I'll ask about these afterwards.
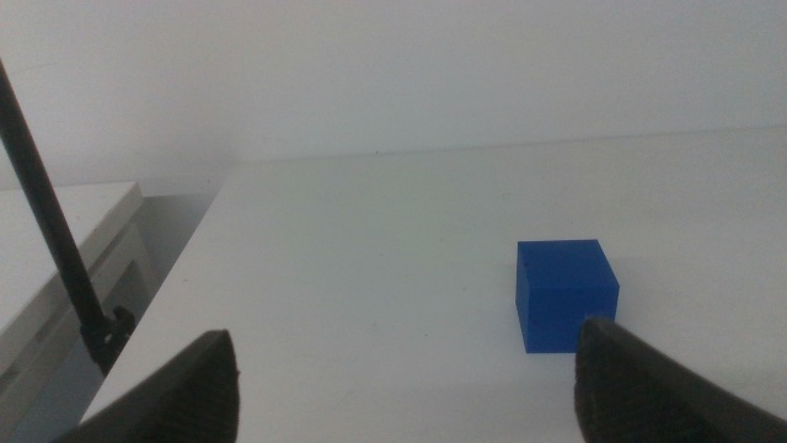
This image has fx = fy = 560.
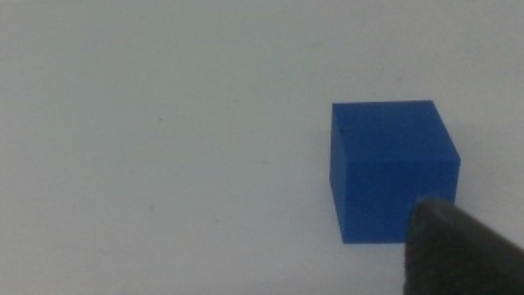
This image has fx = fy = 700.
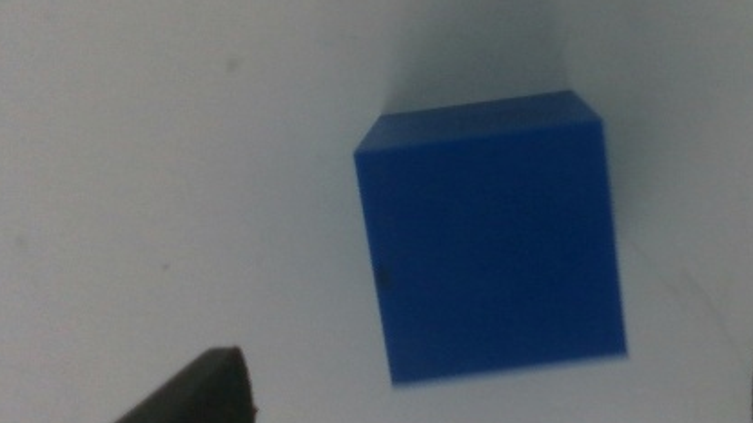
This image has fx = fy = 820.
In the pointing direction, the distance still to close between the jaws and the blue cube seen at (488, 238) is 4.8 centimeters.
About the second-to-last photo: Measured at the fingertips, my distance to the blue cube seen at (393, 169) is 21.1 centimeters.
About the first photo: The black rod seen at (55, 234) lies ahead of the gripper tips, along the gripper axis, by 29.4 centimeters.
